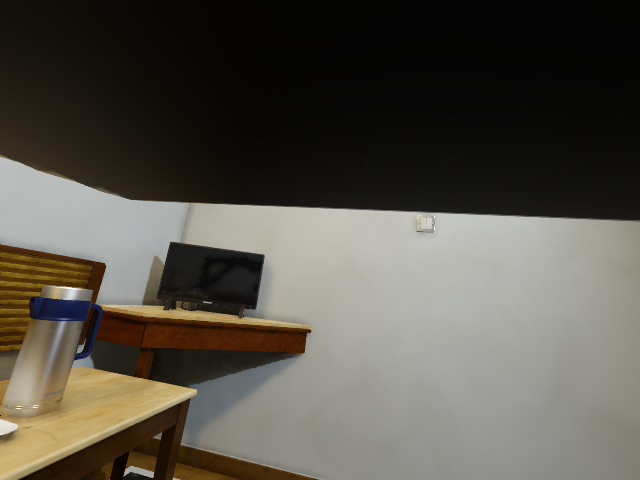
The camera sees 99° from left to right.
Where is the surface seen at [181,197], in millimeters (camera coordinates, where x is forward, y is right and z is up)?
(104, -52, 16)

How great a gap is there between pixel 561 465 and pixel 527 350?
41.2cm

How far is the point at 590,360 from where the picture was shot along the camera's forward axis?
3.645 ft

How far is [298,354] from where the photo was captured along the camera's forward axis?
4.350ft

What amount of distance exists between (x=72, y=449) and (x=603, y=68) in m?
0.862

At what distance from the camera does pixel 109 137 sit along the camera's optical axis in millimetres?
66

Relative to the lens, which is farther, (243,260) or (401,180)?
(243,260)

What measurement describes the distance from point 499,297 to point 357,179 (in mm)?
1425

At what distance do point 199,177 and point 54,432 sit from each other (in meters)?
0.851

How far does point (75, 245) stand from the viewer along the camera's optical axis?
1049 mm

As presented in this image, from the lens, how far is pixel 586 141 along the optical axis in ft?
0.160

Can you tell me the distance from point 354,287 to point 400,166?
1324 millimetres

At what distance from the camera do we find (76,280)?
1043 mm

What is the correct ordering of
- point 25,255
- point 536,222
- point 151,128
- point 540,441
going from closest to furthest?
point 151,128
point 25,255
point 540,441
point 536,222

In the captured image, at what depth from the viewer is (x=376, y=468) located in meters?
1.155

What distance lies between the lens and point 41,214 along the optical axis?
0.937 meters

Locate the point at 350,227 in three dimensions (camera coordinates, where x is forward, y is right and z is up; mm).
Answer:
(1434, 159, 65)

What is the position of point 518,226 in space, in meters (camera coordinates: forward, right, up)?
(1.285, 0.927, 0.063)

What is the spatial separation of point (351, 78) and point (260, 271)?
4.535 ft

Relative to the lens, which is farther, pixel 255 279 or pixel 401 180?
pixel 255 279

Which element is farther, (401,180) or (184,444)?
(184,444)

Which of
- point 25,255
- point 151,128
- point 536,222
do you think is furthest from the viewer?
point 536,222

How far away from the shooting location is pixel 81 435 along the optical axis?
590 mm
